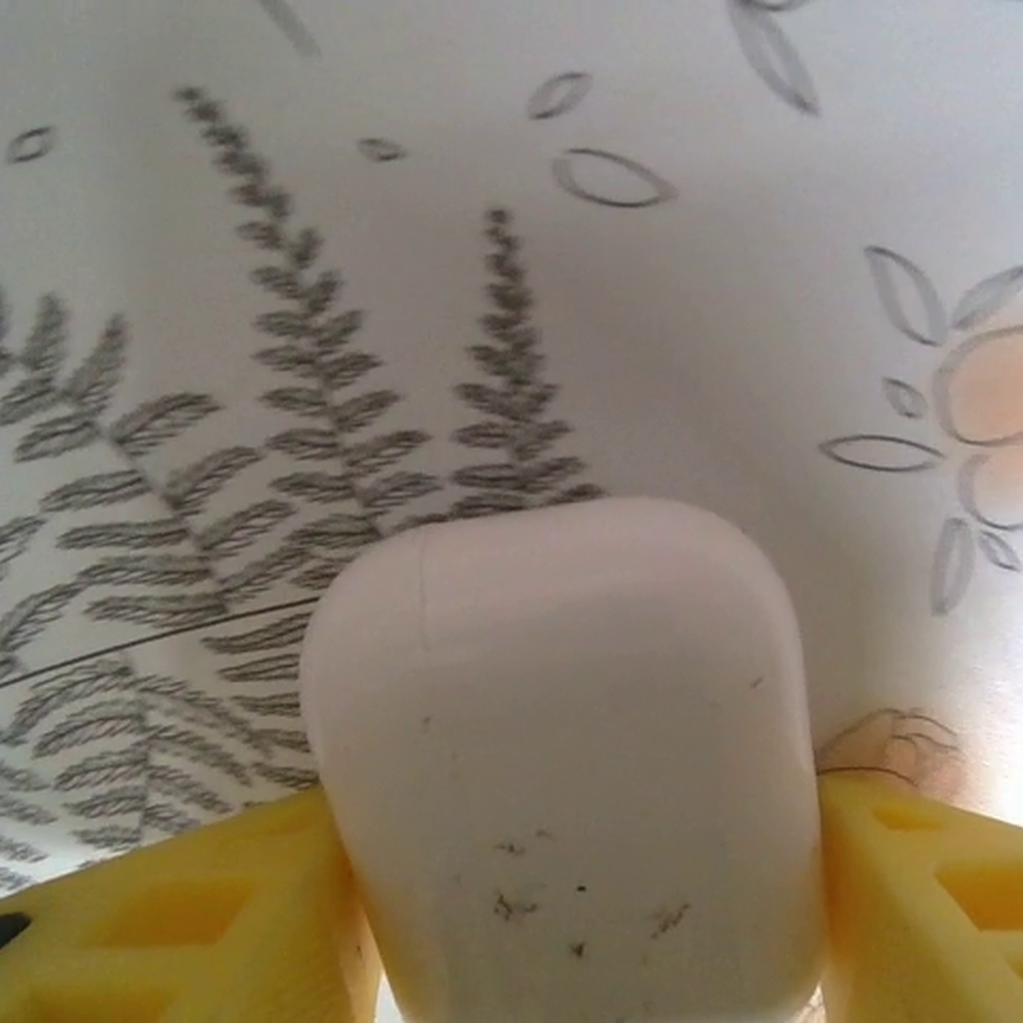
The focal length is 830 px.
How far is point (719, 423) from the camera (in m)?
0.079
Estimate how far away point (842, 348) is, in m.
0.077
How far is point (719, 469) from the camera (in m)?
0.081
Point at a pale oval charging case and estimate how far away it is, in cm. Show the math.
Position in the image: (557, 693)
Endpoints: (329, 796), (811, 748)
Apparent size = sqrt((811 - 329)**2 + (796 - 748)**2) = 484 px
Physical size ~ 4.3 cm
Distance = focal length * physical size / apparent size = 830 * 4.3 / 484 = 7.4 cm
